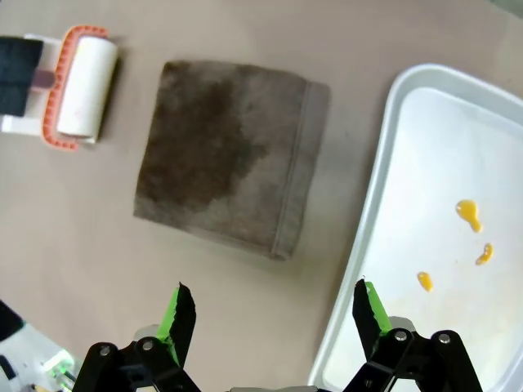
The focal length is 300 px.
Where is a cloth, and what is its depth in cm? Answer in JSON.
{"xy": [224, 155], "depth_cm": 26.6}
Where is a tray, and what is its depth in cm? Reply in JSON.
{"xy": [409, 204], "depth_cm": 24.6}
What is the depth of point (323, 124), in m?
0.247
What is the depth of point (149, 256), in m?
0.306
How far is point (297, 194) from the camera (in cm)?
25.7
